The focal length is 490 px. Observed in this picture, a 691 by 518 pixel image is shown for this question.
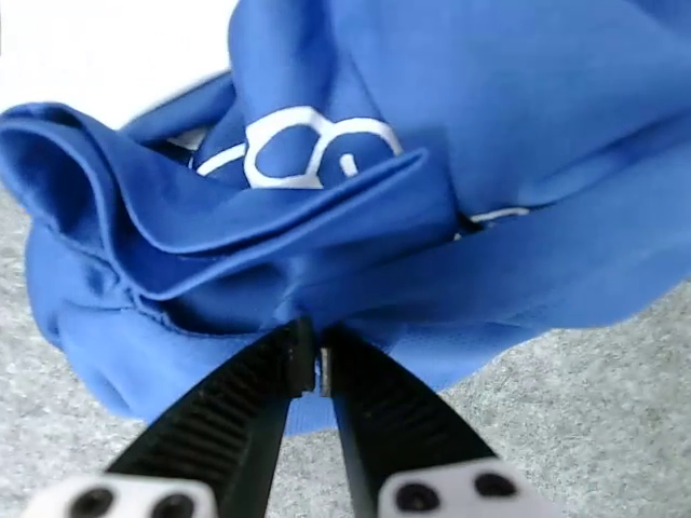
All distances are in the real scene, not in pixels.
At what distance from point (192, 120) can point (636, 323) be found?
166mm

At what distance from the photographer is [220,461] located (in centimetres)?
8.4

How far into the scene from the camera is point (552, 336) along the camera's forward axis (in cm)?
18.0

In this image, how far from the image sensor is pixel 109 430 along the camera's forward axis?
0.196 m

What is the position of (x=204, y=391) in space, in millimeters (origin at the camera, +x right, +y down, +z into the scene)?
(-26, 28, 100)

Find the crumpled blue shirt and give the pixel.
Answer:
(454, 163)

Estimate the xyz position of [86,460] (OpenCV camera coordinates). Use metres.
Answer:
(-0.101, 0.085, 0.204)

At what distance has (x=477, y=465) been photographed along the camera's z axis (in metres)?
0.079

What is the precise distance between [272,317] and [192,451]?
0.190 feet

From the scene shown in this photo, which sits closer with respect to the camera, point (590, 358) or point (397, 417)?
point (397, 417)

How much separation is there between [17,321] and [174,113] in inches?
3.79

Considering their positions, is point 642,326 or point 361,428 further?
point 642,326

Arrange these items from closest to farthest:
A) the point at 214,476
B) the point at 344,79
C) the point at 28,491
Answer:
the point at 214,476 → the point at 344,79 → the point at 28,491

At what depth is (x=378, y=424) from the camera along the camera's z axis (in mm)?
92

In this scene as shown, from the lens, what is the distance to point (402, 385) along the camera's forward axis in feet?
0.338

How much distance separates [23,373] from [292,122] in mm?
140

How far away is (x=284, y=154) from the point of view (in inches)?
5.23

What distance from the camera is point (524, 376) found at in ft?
0.619
